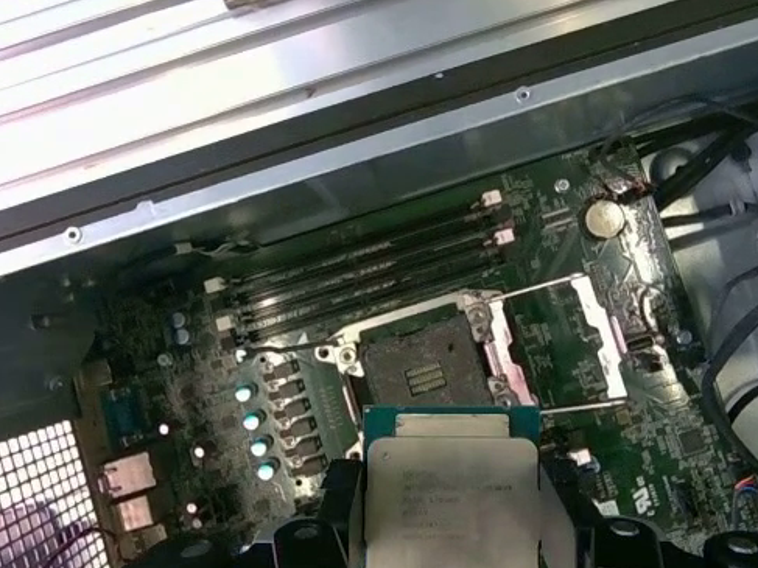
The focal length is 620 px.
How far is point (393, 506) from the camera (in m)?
0.153
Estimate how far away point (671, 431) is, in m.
0.317
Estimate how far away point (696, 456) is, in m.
0.316
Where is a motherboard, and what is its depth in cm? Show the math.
Position in the image: (235, 431)
Edges: (101, 487), (697, 336)
Span in pixels = √((697 − 101)² + (487 − 336)²) = 615 px
Physical span ≈ 30.5 cm
Distance from the camera = focal length × physical span ÷ span in pixels = 620 × 30.5 ÷ 615 = 30.7 cm
